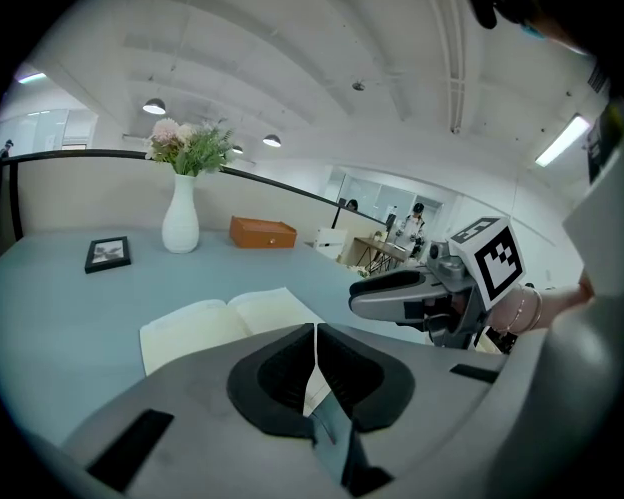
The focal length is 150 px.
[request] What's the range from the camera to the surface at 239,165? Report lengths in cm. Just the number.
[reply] 469.4
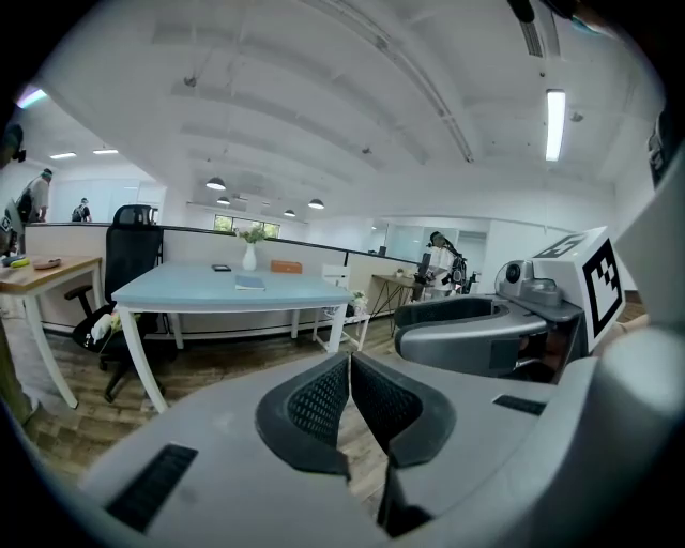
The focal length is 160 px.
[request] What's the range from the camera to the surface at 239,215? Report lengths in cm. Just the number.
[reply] 553.1
